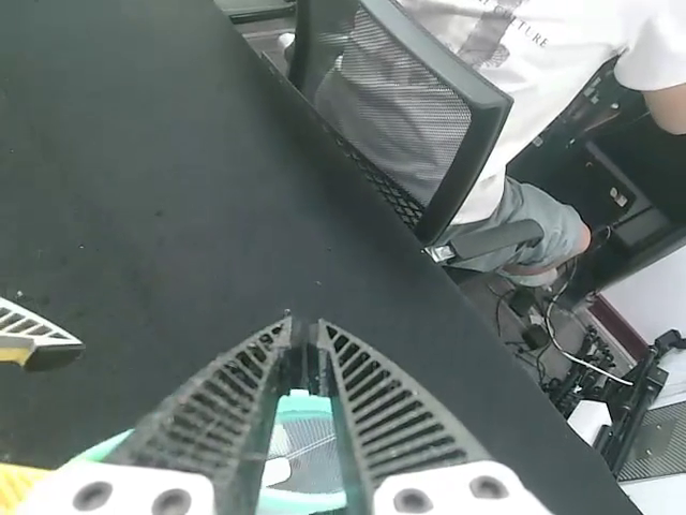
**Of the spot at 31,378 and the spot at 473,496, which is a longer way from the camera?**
spot at 31,378

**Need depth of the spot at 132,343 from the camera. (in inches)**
15.0

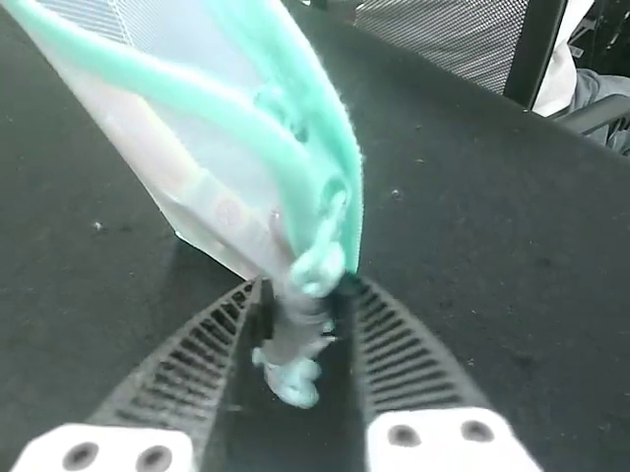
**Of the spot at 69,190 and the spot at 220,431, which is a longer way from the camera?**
spot at 69,190

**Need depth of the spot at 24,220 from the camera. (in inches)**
11.7

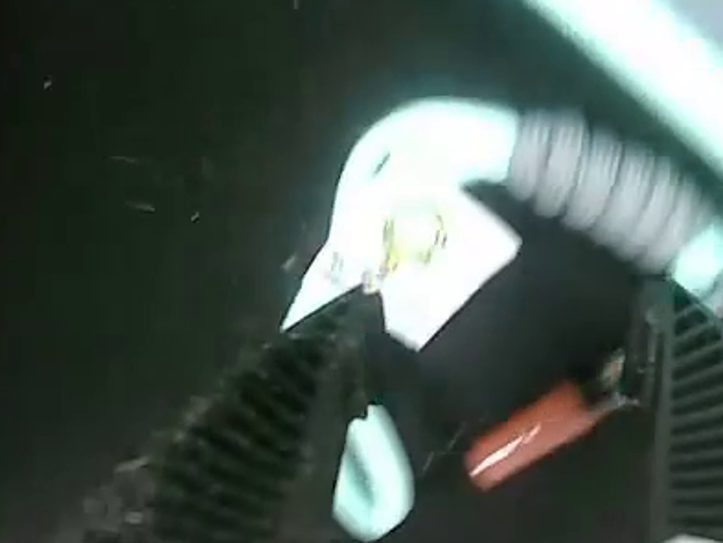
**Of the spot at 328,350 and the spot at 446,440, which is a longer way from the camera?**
spot at 446,440

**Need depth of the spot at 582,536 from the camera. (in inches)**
7.2

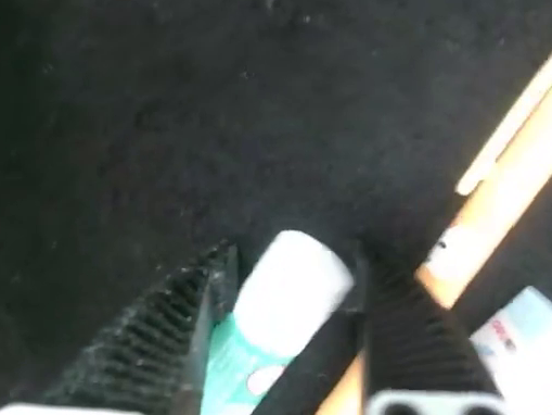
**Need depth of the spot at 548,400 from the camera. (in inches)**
4.7

